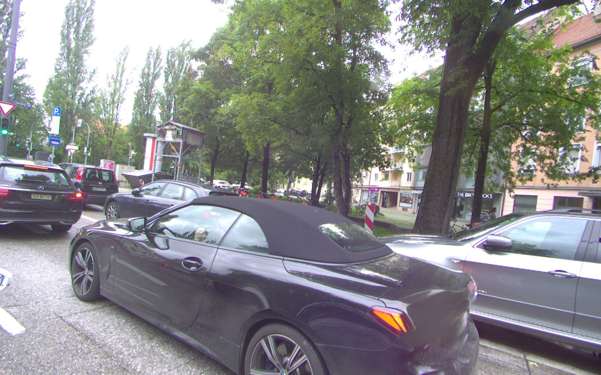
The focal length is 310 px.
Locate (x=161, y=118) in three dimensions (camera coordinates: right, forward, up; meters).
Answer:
(-31.85, 70.01, 16.84)

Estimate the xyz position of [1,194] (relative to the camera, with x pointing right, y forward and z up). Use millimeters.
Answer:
(-5226, 5371, 23)

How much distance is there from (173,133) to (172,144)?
695 millimetres

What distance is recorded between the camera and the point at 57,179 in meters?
6.38

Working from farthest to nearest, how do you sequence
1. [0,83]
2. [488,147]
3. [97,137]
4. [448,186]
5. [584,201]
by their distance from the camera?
[97,137], [0,83], [584,201], [488,147], [448,186]

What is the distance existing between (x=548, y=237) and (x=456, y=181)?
16.7 ft

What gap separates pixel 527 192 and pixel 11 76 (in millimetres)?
66351

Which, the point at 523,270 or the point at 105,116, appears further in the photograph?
the point at 105,116

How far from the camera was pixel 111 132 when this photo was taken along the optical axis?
188 feet

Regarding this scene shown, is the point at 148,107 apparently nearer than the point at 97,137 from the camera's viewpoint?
No

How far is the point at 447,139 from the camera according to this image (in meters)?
9.59

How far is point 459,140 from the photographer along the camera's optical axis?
9.44 m

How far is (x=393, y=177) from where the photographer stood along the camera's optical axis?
49.9 metres

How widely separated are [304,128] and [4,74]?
182 feet

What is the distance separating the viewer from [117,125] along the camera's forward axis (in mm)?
58367

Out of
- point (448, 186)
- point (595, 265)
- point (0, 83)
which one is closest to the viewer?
point (595, 265)

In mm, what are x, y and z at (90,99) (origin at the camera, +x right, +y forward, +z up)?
(-36125, 52775, 15931)

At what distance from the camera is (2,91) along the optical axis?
43058 millimetres

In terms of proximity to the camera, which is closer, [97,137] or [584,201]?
[584,201]

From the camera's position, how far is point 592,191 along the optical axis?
23508 mm

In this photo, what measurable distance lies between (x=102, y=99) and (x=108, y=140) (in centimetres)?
700

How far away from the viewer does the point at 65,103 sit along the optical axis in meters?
47.8

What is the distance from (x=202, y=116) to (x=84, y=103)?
42980mm
